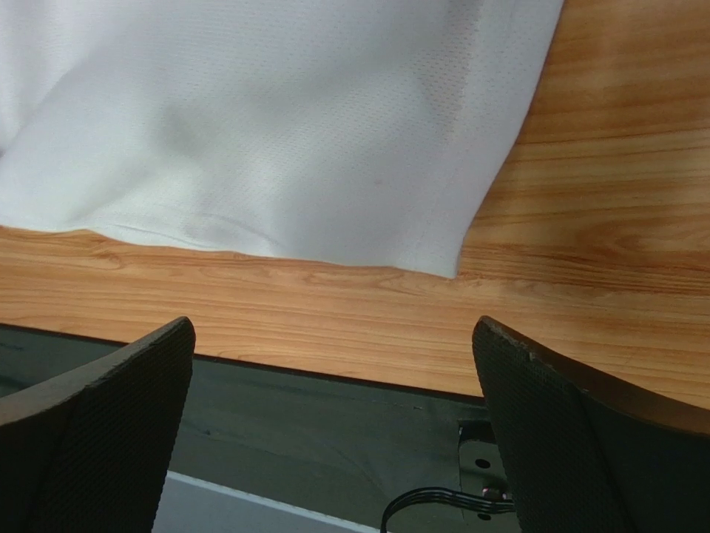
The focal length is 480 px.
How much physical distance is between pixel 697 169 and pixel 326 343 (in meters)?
0.141

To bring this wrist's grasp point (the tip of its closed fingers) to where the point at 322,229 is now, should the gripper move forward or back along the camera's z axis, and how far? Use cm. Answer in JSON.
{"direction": "forward", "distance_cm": 2.0}

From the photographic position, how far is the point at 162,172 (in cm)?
17.8

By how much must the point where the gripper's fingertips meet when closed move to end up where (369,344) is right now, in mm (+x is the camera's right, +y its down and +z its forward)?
(12, 15, 46)

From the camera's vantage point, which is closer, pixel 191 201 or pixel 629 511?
pixel 629 511

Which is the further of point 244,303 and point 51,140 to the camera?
point 244,303

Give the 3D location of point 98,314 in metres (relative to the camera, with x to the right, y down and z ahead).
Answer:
(-0.139, 0.026, 0.253)

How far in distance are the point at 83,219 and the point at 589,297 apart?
0.191m

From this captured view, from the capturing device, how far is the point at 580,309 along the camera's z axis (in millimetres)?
154

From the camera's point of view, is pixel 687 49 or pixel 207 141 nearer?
pixel 687 49

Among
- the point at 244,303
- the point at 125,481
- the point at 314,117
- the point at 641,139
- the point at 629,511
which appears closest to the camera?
the point at 629,511

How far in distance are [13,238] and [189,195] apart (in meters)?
0.129

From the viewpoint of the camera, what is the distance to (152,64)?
0.152m

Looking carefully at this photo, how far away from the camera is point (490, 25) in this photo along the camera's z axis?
11.7cm

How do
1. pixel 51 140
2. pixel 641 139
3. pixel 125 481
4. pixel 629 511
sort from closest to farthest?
pixel 629 511
pixel 125 481
pixel 641 139
pixel 51 140

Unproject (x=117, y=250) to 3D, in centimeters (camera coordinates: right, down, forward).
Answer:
(-11.0, -0.7, 21.6)

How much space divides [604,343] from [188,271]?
0.165 metres

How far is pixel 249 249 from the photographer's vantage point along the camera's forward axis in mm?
185

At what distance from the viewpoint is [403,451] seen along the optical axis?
0.741 feet

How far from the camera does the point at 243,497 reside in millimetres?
313

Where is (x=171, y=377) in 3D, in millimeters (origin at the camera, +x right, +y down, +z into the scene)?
(-49, 29, 124)

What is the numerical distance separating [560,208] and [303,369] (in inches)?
5.26

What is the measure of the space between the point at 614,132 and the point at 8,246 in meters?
0.280

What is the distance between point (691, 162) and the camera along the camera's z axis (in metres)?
0.120

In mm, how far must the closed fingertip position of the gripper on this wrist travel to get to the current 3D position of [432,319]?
44

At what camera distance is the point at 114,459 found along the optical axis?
0.093m

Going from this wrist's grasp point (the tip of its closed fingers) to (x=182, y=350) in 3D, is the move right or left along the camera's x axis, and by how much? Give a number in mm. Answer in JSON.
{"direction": "left", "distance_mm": 43}
